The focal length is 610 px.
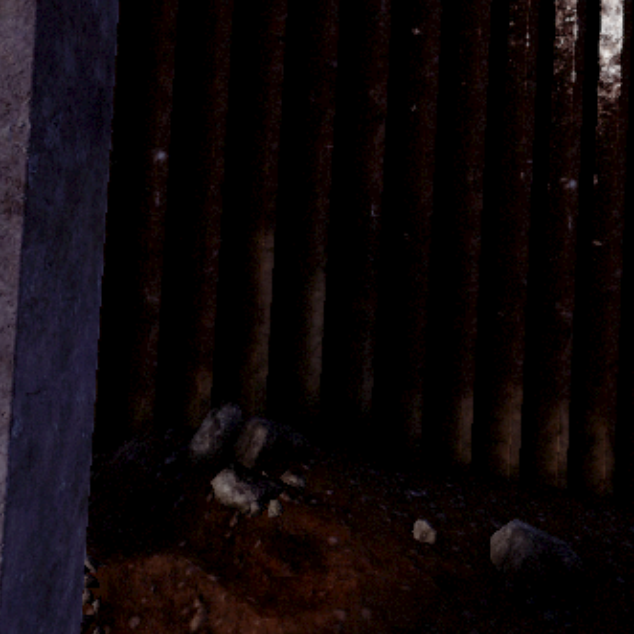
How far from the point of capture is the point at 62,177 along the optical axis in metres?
1.51

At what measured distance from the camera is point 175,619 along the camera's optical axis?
3.57m

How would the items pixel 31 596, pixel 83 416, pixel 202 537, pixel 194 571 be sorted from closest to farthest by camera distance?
pixel 31 596, pixel 83 416, pixel 194 571, pixel 202 537

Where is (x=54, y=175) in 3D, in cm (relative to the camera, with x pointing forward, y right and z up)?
(146, -61, 34)

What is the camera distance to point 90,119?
5.53 feet

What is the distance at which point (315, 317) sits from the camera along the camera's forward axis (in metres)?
5.86

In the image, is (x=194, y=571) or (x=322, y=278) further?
(x=322, y=278)

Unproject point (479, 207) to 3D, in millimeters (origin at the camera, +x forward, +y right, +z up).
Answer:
(5830, 1614, 1097)

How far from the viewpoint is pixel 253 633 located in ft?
11.1

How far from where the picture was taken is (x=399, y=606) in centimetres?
352

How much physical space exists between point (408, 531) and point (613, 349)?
10.2 feet

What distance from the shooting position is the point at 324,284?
5.83 meters

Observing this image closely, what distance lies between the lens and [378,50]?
5.60 metres

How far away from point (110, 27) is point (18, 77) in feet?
1.98

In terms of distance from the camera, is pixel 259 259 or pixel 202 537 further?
pixel 259 259

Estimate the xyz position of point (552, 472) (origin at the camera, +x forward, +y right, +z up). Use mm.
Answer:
(6225, 2377, -1505)

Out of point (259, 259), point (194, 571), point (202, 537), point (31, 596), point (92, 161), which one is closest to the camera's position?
point (31, 596)

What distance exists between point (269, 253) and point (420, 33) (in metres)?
2.63

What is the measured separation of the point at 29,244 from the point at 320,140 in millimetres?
4626

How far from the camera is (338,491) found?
4.71m

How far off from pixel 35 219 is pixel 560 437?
5835 millimetres

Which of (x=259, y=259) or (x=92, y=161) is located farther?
(x=259, y=259)

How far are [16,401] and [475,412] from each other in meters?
5.28
